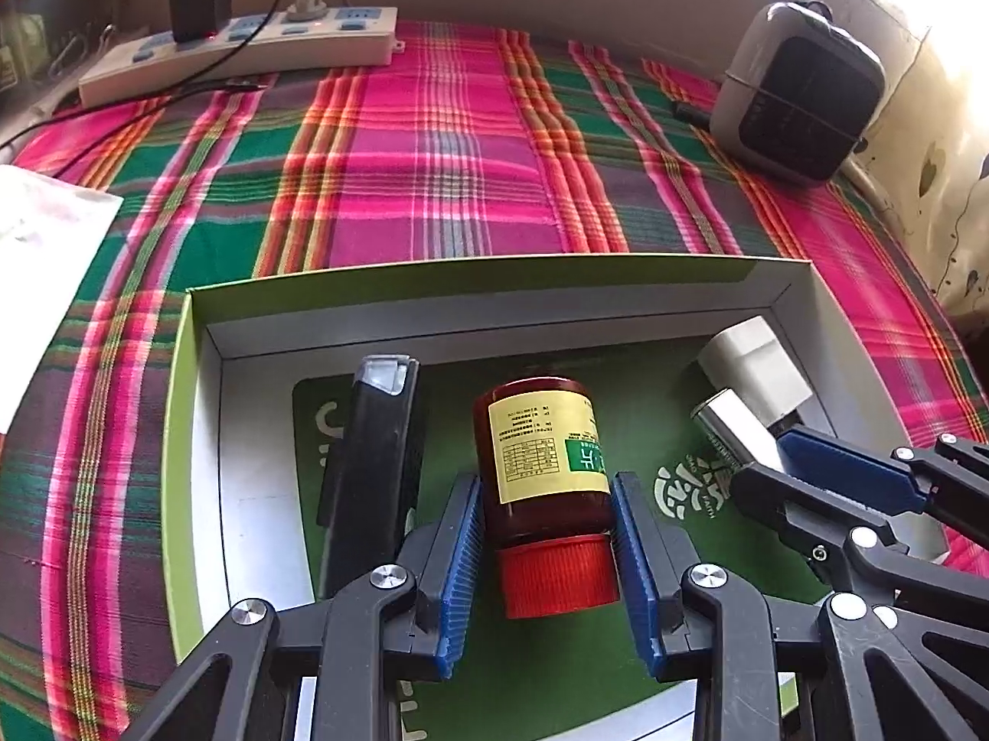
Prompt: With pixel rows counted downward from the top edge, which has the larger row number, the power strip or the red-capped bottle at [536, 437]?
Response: the red-capped bottle

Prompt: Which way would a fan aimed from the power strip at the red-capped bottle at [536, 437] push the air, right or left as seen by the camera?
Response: right

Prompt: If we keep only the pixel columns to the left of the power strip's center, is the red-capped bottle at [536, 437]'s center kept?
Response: no

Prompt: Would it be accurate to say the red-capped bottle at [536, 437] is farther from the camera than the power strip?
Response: no

